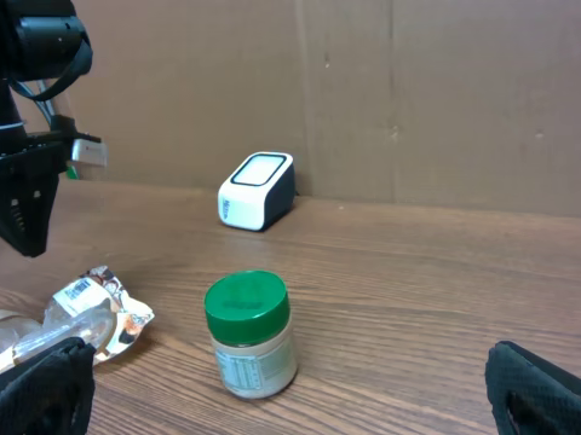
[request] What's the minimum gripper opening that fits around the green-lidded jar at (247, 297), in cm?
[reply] It measures about 6.1 cm.
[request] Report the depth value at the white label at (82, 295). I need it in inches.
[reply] It's about 15.6 in away.
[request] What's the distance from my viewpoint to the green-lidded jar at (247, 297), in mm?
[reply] Its depth is about 305 mm.
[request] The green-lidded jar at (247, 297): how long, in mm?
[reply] I'd put the green-lidded jar at (247, 297) at 101 mm.
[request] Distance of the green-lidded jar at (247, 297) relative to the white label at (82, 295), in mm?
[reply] About 202 mm.
